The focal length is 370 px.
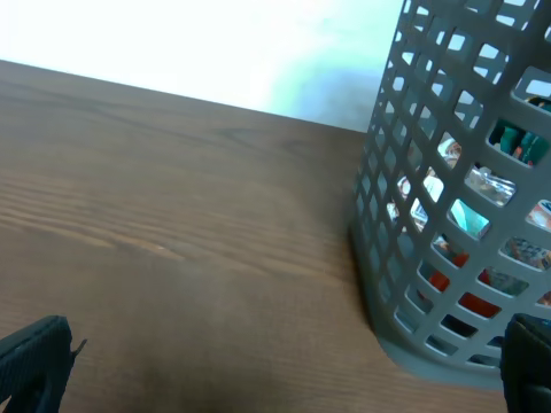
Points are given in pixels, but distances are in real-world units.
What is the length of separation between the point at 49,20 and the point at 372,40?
47.6 cm

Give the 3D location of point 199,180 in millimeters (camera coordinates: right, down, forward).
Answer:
(-87, -29, 419)

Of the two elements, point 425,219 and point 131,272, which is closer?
point 425,219

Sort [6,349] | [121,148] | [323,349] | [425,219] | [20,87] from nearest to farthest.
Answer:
1. [6,349]
2. [425,219]
3. [323,349]
4. [121,148]
5. [20,87]

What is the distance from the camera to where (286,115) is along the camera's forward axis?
0.619 m

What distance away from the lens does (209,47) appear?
1.817ft

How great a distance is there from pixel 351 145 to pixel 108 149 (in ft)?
1.153

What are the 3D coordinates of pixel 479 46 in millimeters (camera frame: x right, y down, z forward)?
(99, -78, 187)

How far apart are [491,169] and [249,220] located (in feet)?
0.797

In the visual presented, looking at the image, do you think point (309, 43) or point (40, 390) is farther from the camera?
point (309, 43)

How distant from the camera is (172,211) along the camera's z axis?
367 millimetres

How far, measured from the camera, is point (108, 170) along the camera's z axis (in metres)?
0.397

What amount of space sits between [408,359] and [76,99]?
1.697 ft

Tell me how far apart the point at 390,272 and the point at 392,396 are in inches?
3.42

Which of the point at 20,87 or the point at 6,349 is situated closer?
the point at 6,349

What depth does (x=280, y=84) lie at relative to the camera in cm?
58.8

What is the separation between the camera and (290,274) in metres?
0.336

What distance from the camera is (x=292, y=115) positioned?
61.9cm

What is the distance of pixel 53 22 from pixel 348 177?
0.486 meters

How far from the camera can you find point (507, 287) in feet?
0.682

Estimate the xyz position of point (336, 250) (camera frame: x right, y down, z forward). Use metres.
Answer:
(0.060, 0.044, 0.376)

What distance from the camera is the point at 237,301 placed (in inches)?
11.76

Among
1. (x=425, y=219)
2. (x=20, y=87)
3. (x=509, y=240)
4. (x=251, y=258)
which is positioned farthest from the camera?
(x=20, y=87)
